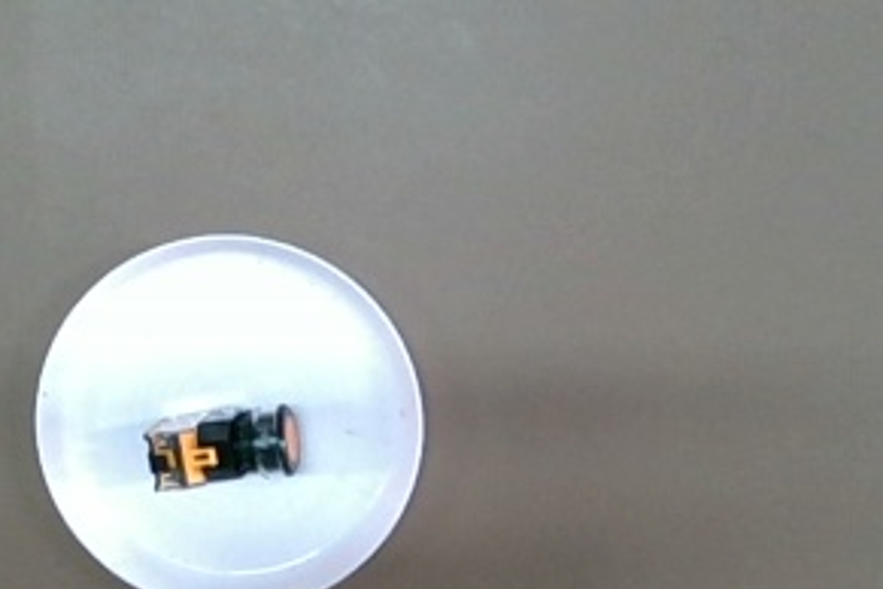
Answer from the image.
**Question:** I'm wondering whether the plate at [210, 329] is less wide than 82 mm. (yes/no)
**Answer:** no

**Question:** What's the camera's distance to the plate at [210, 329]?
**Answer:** It's 534 mm away.

